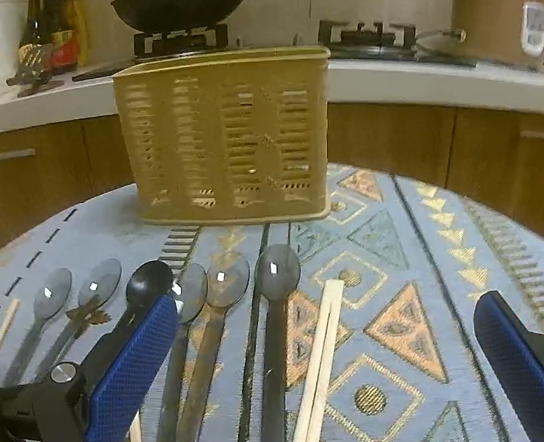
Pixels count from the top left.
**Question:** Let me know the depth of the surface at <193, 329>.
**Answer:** 22.9 centimeters

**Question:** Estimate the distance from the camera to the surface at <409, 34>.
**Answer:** 70.7 centimeters

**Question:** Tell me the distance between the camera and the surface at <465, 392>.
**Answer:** 16.3 centimeters

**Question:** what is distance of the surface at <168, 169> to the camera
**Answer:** 31.3 centimeters

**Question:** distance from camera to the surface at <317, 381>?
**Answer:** 18.6 centimeters

